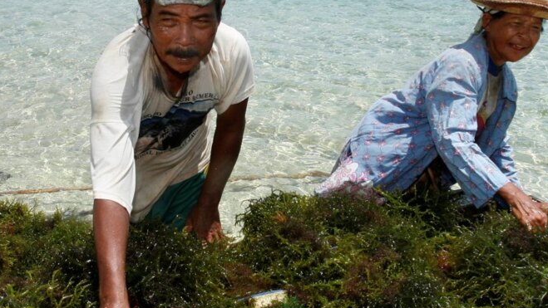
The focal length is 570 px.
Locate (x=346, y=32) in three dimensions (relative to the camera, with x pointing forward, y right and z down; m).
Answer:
(15.09, 1.93, -3.27)

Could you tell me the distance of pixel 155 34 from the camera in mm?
2451

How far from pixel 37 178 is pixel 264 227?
4.14 metres

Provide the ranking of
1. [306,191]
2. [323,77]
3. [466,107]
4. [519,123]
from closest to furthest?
[466,107]
[306,191]
[519,123]
[323,77]

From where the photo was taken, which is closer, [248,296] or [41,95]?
[248,296]

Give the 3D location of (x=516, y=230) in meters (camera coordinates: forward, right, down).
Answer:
(3.01, 1.25, 0.39)

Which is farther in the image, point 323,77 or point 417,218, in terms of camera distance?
point 323,77

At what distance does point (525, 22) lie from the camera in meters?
3.41

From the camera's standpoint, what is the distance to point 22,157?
22.7ft

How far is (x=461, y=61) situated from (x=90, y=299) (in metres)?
2.47

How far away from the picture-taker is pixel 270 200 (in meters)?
3.52

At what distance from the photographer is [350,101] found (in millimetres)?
9262

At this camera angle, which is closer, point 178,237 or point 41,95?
point 178,237

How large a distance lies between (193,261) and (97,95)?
837 millimetres

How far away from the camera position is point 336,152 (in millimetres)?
7355

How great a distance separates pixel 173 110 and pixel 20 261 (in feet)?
3.97

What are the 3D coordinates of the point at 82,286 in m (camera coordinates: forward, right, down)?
(2.33, -0.78, 0.54)

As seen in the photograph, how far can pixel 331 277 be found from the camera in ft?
9.37

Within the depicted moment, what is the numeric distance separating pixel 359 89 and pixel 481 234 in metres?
7.21

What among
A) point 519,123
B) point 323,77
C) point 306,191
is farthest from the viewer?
point 323,77

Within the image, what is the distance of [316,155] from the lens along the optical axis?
23.7 ft

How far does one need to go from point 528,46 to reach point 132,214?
256 cm

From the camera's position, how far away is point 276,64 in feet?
38.1
